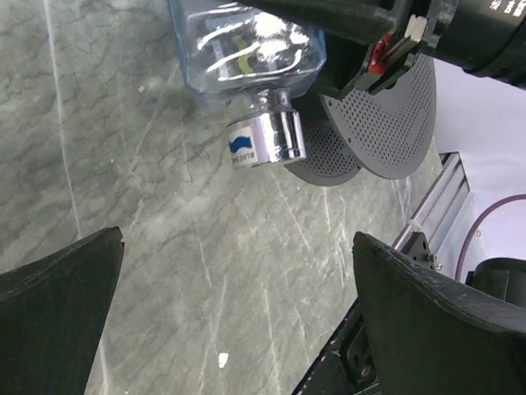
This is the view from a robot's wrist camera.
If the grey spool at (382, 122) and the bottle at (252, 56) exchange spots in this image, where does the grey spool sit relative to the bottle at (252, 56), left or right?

Left

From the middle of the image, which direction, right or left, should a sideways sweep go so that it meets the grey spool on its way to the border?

Right

